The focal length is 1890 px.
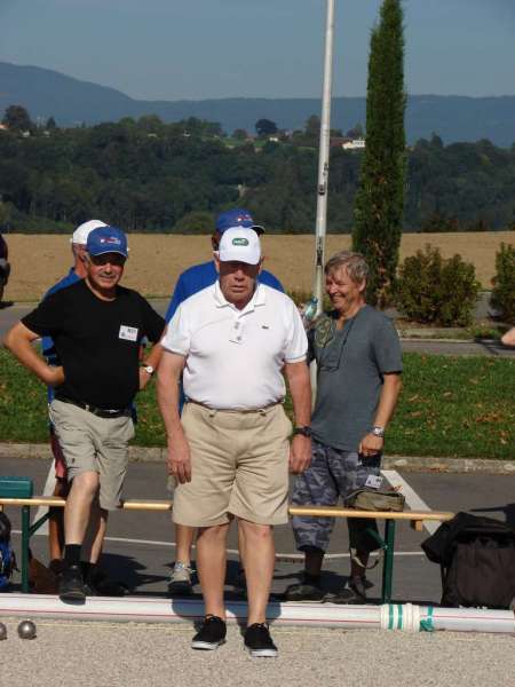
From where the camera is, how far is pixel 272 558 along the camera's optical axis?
8.35 m

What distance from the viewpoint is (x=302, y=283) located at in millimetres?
52754

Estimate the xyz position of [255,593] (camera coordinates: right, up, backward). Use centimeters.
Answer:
(-1, -110, -828)

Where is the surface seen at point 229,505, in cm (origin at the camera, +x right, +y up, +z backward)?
(-12, -72, -836)

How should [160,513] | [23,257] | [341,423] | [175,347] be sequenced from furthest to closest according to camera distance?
[23,257] → [160,513] → [341,423] → [175,347]

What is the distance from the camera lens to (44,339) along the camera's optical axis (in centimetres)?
952

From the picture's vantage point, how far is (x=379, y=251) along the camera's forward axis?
129 feet

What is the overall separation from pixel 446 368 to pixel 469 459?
688 cm

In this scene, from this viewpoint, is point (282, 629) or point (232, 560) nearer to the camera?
point (282, 629)

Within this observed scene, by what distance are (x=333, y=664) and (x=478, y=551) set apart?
1.25 meters

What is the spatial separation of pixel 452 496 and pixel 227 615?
6.77m

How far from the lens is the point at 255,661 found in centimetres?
820

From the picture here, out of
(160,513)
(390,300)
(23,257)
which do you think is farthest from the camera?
(23,257)

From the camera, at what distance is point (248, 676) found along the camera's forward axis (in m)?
7.94

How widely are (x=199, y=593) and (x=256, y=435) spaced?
2456mm

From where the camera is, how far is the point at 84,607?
8826mm

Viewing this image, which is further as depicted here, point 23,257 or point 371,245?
point 23,257

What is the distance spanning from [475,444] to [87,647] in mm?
9432

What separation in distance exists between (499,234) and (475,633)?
6753cm

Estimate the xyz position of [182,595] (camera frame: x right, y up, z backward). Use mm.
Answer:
(-397, -1337, -9990)

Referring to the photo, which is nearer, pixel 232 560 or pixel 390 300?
pixel 232 560

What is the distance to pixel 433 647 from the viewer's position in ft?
28.3

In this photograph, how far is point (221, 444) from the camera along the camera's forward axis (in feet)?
27.1
